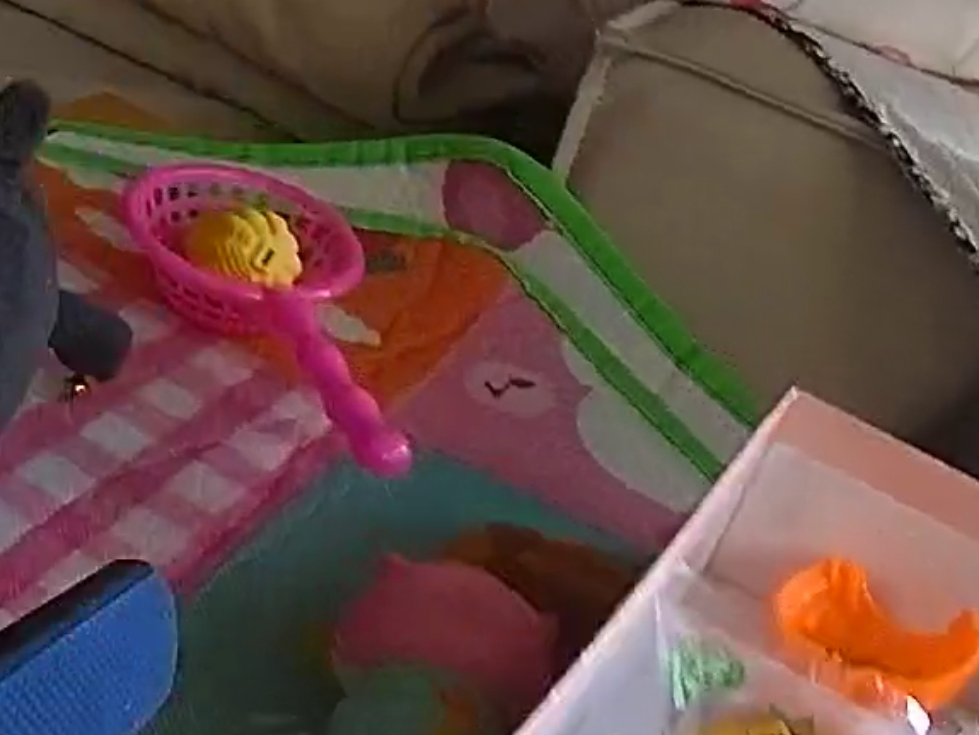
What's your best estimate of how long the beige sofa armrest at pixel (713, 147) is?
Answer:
approximately 19.7 cm
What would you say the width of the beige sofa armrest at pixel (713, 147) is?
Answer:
approximately 10.3 cm
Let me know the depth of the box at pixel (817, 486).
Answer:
approximately 35.4 cm
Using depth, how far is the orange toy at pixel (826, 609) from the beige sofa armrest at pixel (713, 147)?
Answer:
approximately 19.3 cm
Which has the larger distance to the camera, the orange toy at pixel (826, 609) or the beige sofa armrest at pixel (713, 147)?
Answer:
the beige sofa armrest
